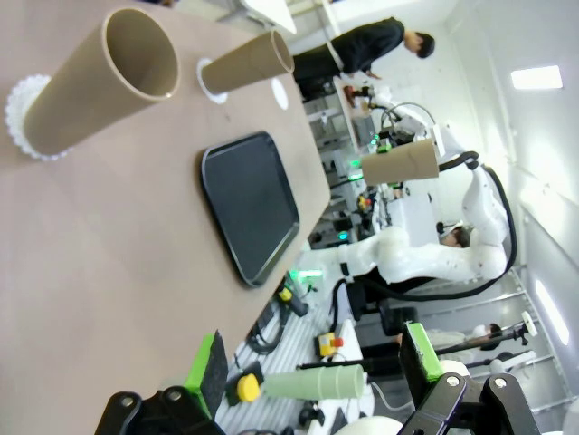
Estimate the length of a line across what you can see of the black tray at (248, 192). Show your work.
Physical size ~ 26.1 cm
Edges: (231, 143), (273, 267)
Size in the image = sqrt((273 - 231)**2 + (267 - 143)**2) = 131 px
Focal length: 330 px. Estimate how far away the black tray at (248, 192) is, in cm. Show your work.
Distance from the camera = focal length * physical size / size in the image = 330 * 26.1 / 131 = 65.7 cm
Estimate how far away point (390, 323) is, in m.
3.155
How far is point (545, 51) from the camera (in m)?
2.107
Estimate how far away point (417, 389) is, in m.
0.104
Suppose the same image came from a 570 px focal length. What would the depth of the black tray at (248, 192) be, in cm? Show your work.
Distance from the camera = focal length * physical size / size in the image = 570 * 26.1 / 131 = 113.6 cm
